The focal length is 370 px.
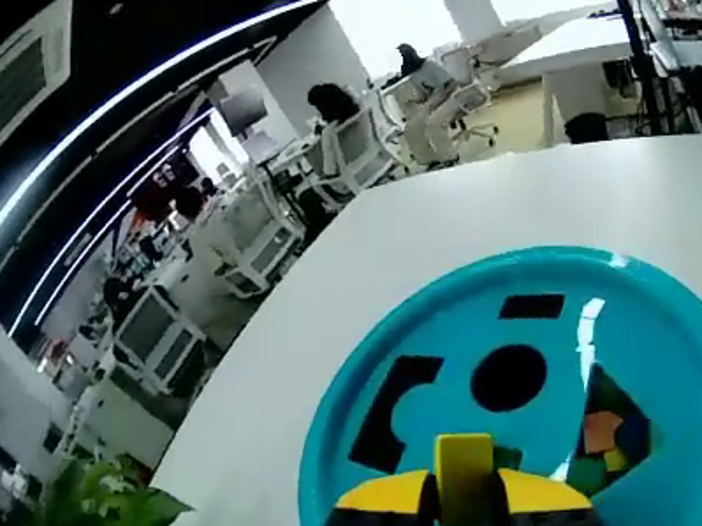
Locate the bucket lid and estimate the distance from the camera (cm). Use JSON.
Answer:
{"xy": [695, 410], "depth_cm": 7.2}

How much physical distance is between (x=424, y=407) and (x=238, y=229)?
7.613 feet

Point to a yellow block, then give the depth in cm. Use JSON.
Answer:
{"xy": [465, 468], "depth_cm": 10.1}

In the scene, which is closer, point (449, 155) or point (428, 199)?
point (428, 199)

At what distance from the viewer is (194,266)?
2.685 meters

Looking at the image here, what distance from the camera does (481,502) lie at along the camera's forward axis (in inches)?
3.82

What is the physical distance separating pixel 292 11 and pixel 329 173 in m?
4.012

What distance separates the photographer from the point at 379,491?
93 millimetres

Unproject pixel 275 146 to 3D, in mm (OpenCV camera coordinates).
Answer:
(-757, -1087, 3351)

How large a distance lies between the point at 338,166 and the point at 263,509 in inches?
84.37

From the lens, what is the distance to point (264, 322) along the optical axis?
2.789ft

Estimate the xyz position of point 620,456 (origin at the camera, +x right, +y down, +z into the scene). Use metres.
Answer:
(0.085, 0.063, 0.085)

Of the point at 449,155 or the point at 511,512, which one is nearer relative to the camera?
the point at 511,512

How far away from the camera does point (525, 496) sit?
0.252ft

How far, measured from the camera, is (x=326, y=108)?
2.269m

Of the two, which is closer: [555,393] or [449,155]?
[555,393]

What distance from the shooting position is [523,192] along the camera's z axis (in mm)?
611

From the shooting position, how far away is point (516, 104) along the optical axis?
139.86 inches

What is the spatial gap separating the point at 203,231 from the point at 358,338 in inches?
77.65
